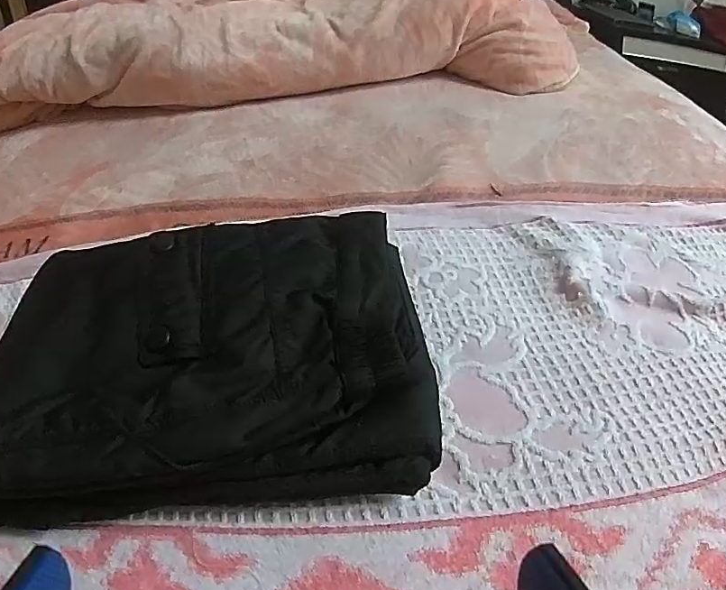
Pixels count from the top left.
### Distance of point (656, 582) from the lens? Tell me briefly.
Point (656, 582) appears at a camera distance of 26.1 centimeters.

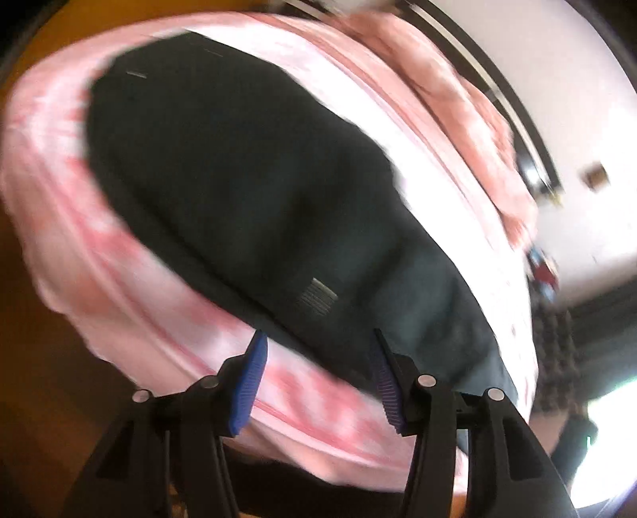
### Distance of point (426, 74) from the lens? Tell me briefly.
Point (426, 74) appears at a camera distance of 66.4 centimeters.

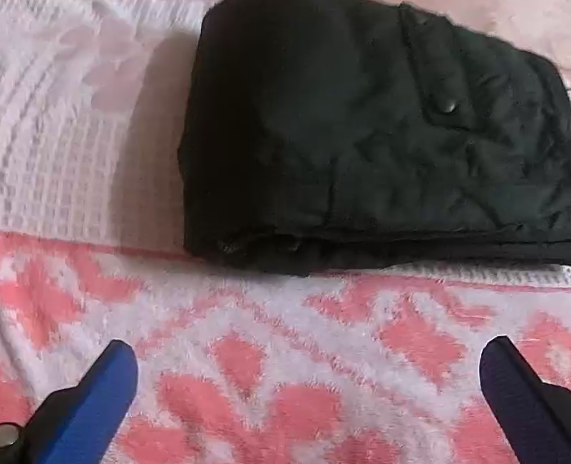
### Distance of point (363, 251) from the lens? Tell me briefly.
Point (363, 251) appears at a camera distance of 25.9 centimeters.

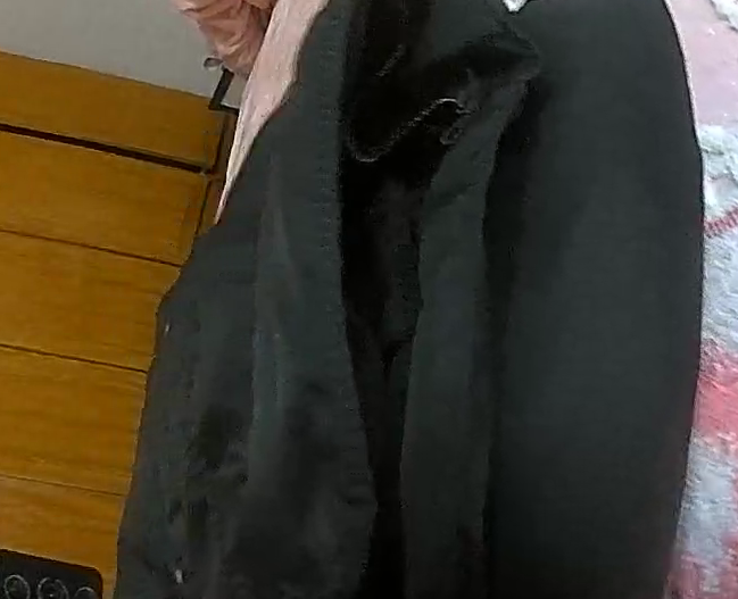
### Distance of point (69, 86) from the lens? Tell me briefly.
Point (69, 86) appears at a camera distance of 239.4 centimeters.

